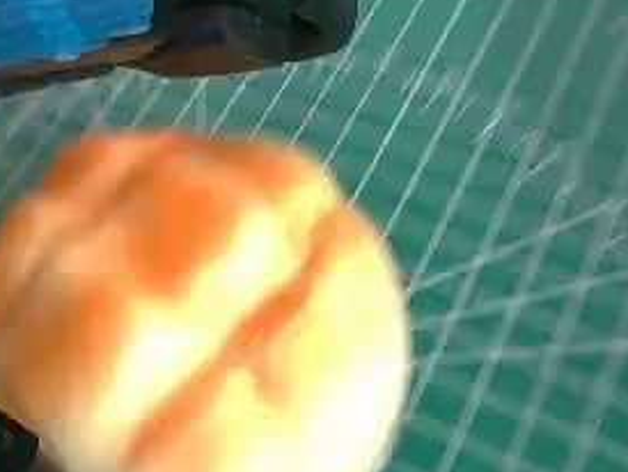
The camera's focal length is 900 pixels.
### Of the round bun at (189, 333) and the spot at pixel (496, 175), which lies nearer to the camera? Reply in plain English.
Between the round bun at (189, 333) and the spot at pixel (496, 175), the lens is nearest to the round bun at (189, 333).

### distance from camera to the spot at pixel (209, 250)? Reply in plain English.
The spot at pixel (209, 250) has a depth from the camera of 144mm.

### Not the pixel distance, the real one: how far is the spot at pixel (365, 413) from the round bun at (189, 333)? Reply in plain English.
Straight-line distance, the spot at pixel (365, 413) to the round bun at (189, 333): 31mm.

### How far is the spot at pixel (17, 390) from me, looking through this camera? Reply in plain English.
The range from the camera to the spot at pixel (17, 390) is 139mm.

